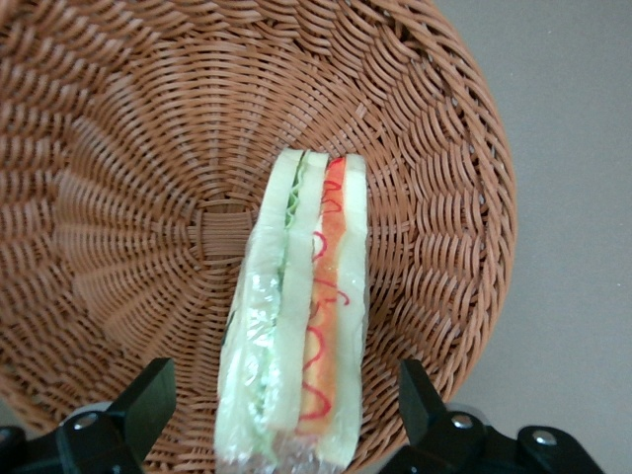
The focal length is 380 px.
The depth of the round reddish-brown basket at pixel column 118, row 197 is 219 millimetres.
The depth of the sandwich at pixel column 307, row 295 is 149 millimetres.
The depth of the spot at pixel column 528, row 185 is 227 millimetres.
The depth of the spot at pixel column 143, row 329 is 237 millimetres.
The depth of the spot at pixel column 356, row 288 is 158 millimetres.
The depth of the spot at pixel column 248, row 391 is 127 millimetres.
